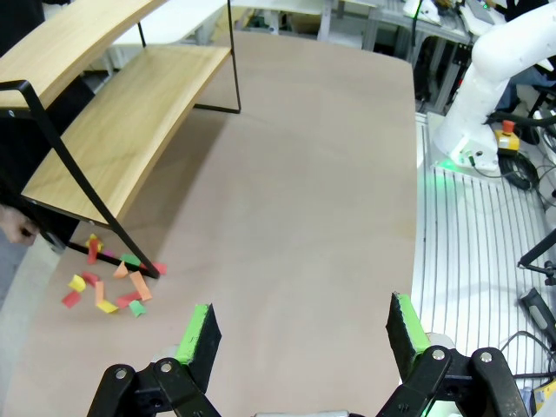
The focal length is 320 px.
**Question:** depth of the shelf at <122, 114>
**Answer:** 438 millimetres

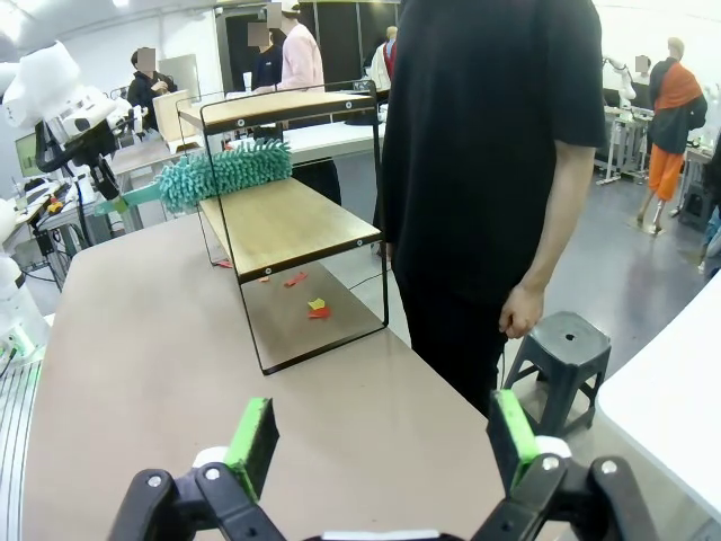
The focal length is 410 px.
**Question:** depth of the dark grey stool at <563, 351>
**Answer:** 1165 millimetres

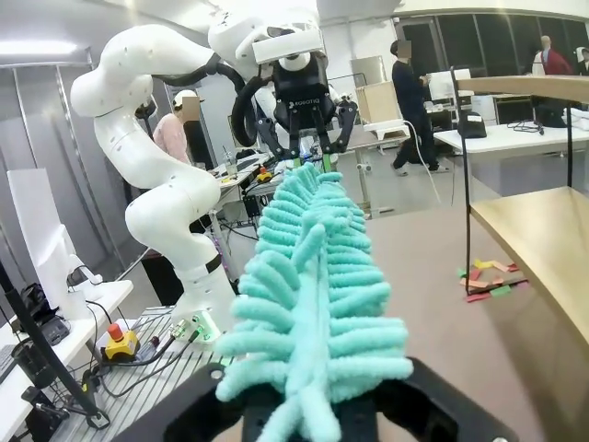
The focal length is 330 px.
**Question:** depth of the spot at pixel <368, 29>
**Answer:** 5317 millimetres

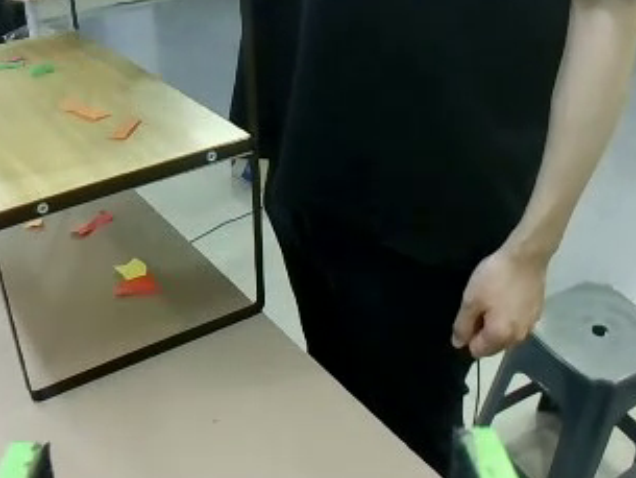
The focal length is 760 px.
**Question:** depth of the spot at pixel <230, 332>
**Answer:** 614 millimetres

